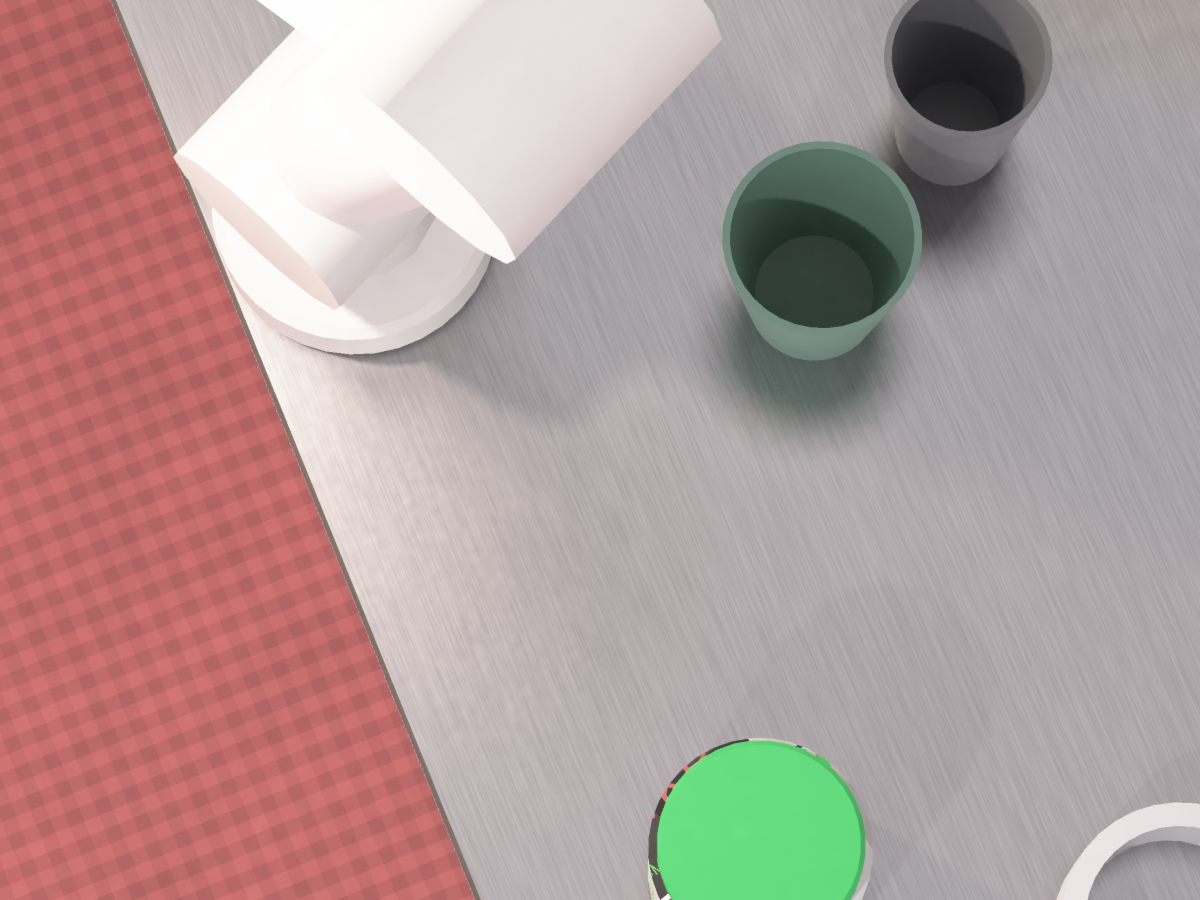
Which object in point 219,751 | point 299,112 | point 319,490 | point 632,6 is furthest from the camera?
point 219,751

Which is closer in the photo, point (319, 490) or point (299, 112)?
point (299, 112)

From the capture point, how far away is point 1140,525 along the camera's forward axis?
2.040 metres

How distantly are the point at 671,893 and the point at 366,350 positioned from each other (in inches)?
11.19

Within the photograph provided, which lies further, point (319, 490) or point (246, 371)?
point (246, 371)

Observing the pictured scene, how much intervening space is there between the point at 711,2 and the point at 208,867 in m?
0.813

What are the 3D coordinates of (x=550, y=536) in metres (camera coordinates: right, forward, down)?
(-0.020, 2.041, 0.035)

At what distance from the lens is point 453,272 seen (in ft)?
6.650

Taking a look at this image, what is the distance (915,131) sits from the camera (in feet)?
6.495

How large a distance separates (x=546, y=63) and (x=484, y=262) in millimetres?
522

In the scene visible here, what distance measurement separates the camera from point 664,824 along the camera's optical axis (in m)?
1.900

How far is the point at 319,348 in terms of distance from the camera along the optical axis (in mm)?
2051

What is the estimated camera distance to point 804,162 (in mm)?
1981

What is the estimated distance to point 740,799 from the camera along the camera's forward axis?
6.238 feet

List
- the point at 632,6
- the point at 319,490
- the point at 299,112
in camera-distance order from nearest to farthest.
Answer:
the point at 632,6 → the point at 299,112 → the point at 319,490

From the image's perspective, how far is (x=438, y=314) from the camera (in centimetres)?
203.2

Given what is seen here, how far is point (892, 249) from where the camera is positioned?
200.8 centimetres

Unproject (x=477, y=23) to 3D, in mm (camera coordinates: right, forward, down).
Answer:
(-37, 1522, -129)

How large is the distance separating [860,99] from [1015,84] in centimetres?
7.8

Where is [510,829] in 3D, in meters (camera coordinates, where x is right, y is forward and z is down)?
(-0.036, 2.018, 0.152)

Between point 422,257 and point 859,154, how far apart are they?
18.7 cm

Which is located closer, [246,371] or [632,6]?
[632,6]

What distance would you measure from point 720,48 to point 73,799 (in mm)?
824
